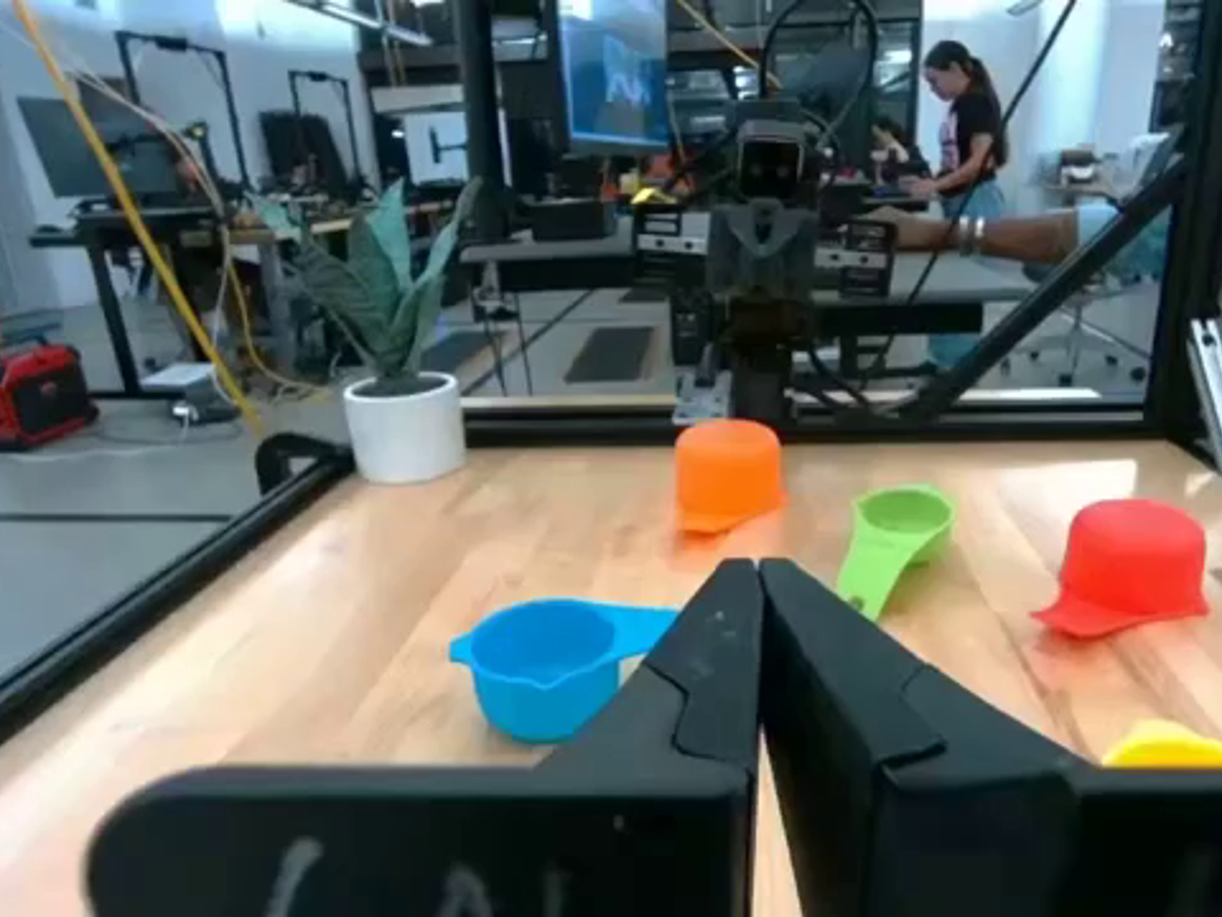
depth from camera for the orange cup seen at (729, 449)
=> ~0.589 m
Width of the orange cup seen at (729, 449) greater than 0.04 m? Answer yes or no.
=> yes
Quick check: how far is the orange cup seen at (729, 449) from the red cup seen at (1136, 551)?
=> ~0.263 m
